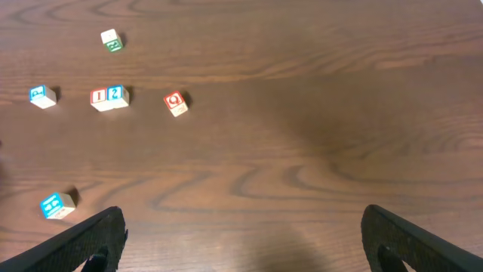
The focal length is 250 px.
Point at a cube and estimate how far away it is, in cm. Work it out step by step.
Position in the image: (57, 206)
Edge pixels: (50, 195), (64, 217)
Size in the image = √((64 − 50)² + (217 − 195)²) = 26 px
True size ≈ 4.2 cm
Distance from the camera = focal length × true size / size in the image = 250 × 4.2 / 26 = 40.4 cm
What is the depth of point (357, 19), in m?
0.532
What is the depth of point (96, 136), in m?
0.462
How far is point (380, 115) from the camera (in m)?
0.446
